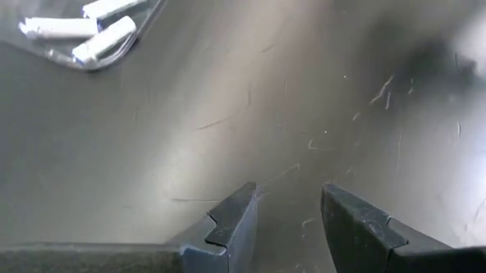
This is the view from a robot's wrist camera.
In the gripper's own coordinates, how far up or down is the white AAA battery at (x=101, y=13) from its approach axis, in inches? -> 3 inches up
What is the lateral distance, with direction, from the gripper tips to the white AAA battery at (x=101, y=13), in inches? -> 5 inches left
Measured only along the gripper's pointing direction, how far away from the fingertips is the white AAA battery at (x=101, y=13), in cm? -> 11 centimetres
